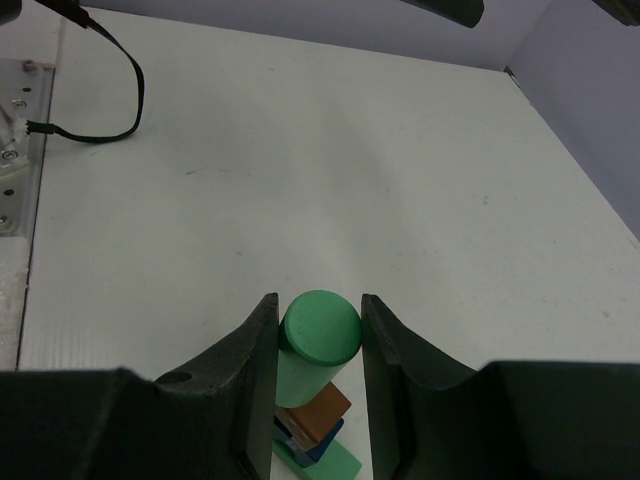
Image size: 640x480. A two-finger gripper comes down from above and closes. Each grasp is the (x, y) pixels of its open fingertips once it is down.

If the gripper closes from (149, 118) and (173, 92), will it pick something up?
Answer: No

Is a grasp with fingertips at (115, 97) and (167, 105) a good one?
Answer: Yes

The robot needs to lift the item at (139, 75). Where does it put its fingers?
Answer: [[123, 100], [158, 105]]

